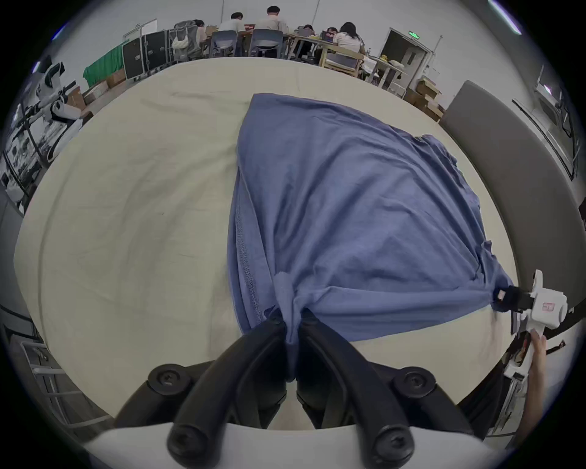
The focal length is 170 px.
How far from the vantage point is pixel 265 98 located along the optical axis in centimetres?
29.1

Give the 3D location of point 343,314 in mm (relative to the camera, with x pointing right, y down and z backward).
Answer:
(50, 78, -155)

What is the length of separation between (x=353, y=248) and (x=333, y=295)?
0.06m

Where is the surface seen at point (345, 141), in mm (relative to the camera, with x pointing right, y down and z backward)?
(91, -164, -266)

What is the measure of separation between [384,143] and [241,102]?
31.8cm

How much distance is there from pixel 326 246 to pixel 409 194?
0.618 ft

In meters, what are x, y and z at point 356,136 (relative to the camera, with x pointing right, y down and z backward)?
(0.119, -0.187, -0.280)

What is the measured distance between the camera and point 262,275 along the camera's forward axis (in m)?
0.15

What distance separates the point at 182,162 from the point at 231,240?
14.6cm

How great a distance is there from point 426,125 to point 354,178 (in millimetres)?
849

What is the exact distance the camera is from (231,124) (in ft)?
0.83

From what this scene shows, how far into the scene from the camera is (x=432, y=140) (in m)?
0.34

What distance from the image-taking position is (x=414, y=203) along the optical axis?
23.3 centimetres

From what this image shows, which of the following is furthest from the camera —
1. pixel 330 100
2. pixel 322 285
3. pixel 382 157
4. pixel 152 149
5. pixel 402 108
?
pixel 402 108

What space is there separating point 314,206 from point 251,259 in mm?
95

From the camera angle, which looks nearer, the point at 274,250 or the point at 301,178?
the point at 274,250

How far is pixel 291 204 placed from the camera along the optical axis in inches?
7.70

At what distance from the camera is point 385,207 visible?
21.4 centimetres

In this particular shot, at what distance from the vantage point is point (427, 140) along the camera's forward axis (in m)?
0.34

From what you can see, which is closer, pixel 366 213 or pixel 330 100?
pixel 366 213

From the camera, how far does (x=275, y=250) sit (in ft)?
0.55

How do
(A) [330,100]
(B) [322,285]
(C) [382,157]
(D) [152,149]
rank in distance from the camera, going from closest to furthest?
(B) [322,285]
(D) [152,149]
(C) [382,157]
(A) [330,100]
